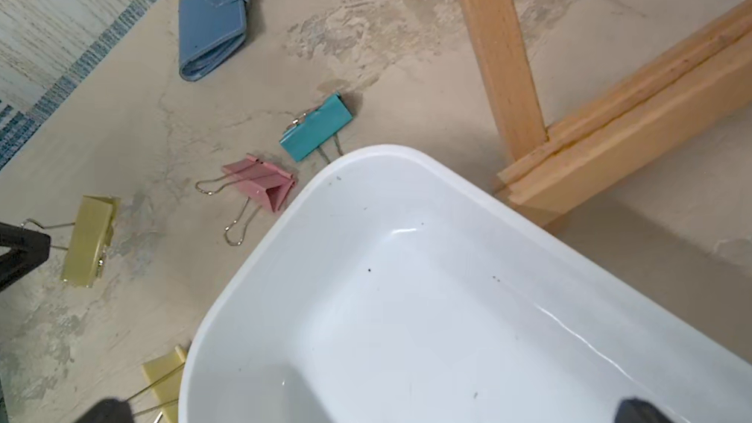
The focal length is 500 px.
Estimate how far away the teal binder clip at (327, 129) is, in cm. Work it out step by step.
Real size: about 5.2 cm
Edges: (290, 155), (351, 114)
Size in the image = sqrt((351 - 290)^2 + (155 - 114)^2) = 73 px
Depth = focal length * real size / size in the image = 500 * 5.2 / 73 = 35.6 cm
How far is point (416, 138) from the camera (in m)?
0.328
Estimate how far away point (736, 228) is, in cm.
22.6
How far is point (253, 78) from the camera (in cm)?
43.3
